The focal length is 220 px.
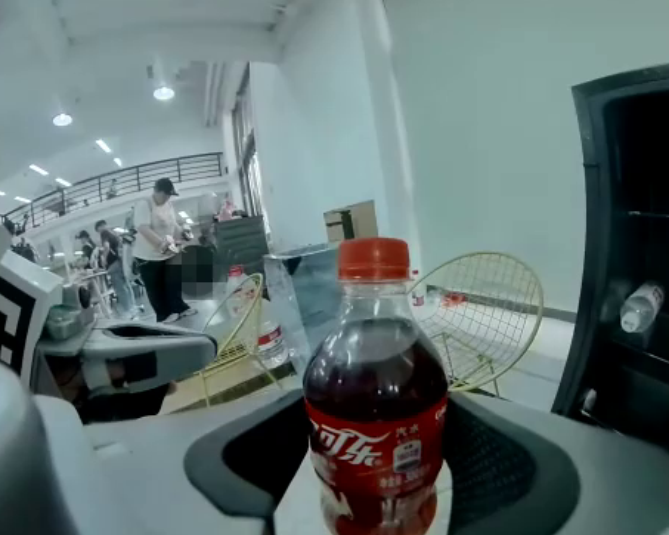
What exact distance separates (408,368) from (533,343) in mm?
899

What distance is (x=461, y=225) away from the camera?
3.090 feet

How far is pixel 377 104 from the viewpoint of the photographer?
981mm

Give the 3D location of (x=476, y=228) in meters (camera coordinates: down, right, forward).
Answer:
(-0.188, 0.632, 0.877)

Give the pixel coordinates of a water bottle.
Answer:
(640,309)

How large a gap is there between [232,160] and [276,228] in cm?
390.0

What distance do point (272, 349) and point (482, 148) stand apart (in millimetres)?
1576

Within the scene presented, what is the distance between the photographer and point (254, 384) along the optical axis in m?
1.350

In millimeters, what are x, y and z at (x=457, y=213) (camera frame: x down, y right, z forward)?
(-266, 570, 945)

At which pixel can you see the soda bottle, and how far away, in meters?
[374,414], 0.071 meters

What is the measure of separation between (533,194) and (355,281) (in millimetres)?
948

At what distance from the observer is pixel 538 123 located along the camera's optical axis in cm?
52.9

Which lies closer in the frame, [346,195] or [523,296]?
[523,296]

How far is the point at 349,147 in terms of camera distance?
1.190 m

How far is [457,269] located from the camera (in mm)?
1017

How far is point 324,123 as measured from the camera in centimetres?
134.0

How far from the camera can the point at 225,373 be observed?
1.458 m

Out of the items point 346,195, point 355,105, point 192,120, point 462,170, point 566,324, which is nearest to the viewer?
point 566,324
